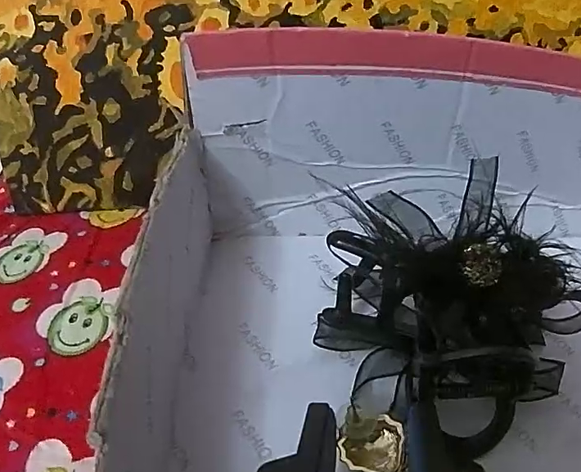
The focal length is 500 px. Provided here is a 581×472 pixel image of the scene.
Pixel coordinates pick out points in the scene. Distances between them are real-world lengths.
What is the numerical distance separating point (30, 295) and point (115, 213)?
0.197ft

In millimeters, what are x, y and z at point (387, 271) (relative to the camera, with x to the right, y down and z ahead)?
(28, 10, 142)

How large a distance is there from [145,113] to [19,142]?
0.227 ft

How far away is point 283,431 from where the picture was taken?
14.2 cm

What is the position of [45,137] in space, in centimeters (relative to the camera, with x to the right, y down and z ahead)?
(-11.7, -4.9, 21.6)

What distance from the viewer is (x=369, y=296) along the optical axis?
157 mm

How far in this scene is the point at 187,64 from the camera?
0.528 ft

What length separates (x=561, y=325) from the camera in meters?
0.165

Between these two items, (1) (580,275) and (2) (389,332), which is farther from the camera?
(1) (580,275)

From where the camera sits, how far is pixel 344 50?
0.159 metres

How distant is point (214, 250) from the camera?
0.665ft

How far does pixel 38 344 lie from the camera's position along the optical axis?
0.568 ft

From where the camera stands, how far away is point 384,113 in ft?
0.578

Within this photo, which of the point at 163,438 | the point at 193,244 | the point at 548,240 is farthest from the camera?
the point at 548,240

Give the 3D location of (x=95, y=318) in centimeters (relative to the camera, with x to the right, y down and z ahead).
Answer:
(-7.6, 3.0, 18.2)

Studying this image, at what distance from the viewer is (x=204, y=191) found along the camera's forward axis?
0.622ft

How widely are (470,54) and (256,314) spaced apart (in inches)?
4.62

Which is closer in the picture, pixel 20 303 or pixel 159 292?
pixel 159 292

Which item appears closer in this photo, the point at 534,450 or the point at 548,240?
the point at 534,450

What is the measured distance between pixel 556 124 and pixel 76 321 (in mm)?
200

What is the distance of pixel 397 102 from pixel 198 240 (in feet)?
0.285

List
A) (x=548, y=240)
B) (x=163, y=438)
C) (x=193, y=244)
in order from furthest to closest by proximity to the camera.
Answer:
(x=548, y=240)
(x=193, y=244)
(x=163, y=438)

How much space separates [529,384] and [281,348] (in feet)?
0.268
